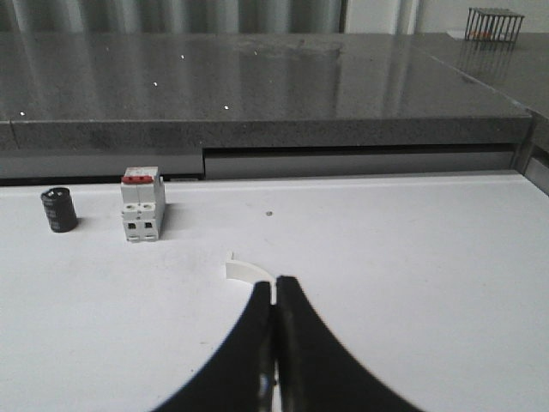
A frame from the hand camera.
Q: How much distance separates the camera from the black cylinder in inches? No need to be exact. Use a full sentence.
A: Seen from the camera, the black cylinder lies at a depth of 19 inches.
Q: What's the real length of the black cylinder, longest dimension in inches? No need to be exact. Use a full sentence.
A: Physically, the black cylinder is about 2 inches in length.
